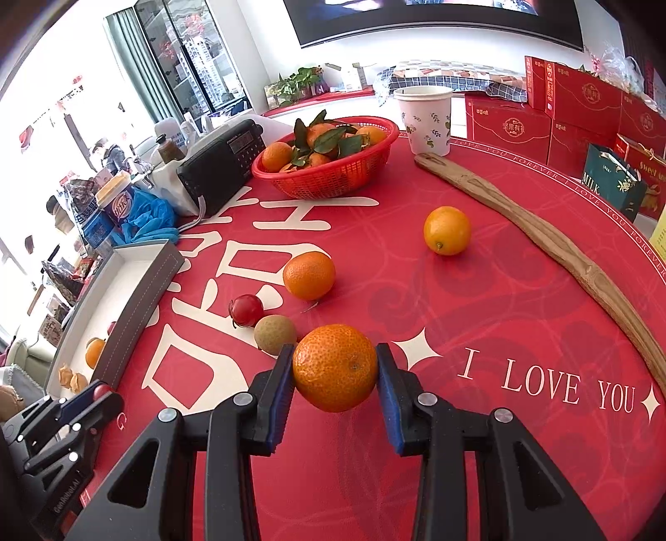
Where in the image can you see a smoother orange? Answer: column 446, row 230
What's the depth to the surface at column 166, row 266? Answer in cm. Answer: 24.3 cm.
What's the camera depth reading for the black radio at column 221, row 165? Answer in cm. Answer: 30.5 cm.
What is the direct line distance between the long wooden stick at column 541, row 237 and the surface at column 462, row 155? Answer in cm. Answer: 16.5 cm.
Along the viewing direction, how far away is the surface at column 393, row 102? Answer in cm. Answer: 118.4 cm.
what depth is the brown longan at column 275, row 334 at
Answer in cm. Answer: 14.9 cm.
